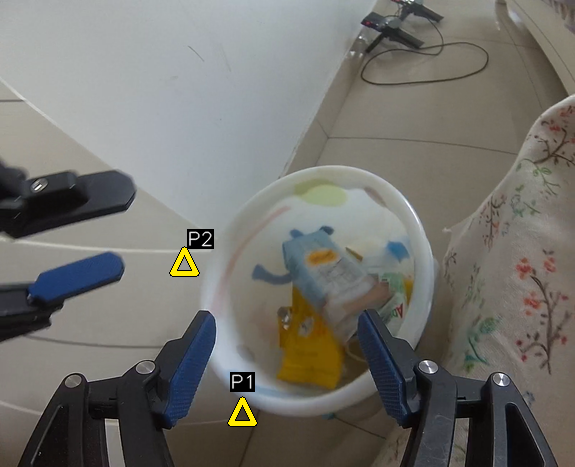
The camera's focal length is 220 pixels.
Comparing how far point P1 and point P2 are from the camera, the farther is point P1.
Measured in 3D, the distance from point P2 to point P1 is 31.6 cm.
